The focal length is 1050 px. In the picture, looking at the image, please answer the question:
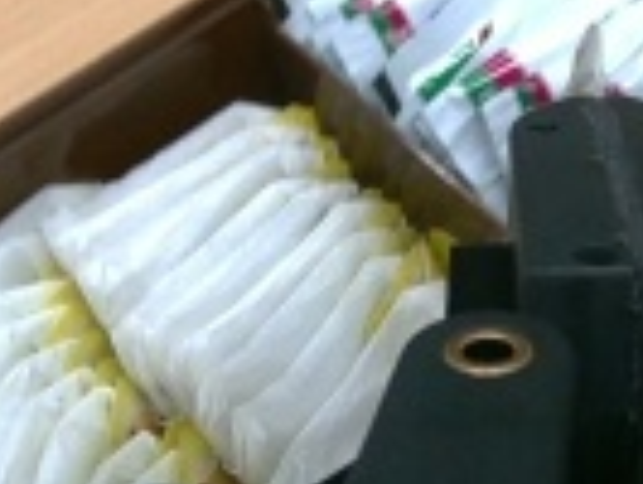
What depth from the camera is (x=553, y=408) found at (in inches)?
2.80

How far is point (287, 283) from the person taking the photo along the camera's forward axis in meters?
0.21

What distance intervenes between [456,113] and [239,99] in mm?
51

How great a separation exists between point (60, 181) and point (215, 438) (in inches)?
2.47

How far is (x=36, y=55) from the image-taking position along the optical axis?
300 millimetres

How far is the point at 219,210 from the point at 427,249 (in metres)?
0.04

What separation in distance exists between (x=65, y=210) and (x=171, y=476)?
5.7 cm

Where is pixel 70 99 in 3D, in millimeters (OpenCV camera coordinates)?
(-48, -28, 218)

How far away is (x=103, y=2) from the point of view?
1.011 feet

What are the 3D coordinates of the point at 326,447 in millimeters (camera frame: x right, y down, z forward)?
(2, 39, 202)

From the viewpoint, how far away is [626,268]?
86mm

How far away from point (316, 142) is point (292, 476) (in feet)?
0.25

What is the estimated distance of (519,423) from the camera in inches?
2.76

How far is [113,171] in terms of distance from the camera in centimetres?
23.4

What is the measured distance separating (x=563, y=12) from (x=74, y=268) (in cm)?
11.5

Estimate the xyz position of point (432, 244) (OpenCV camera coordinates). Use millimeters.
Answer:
(25, 1, 227)

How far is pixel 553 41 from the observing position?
0.732 feet

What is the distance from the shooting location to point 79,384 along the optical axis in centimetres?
21.0
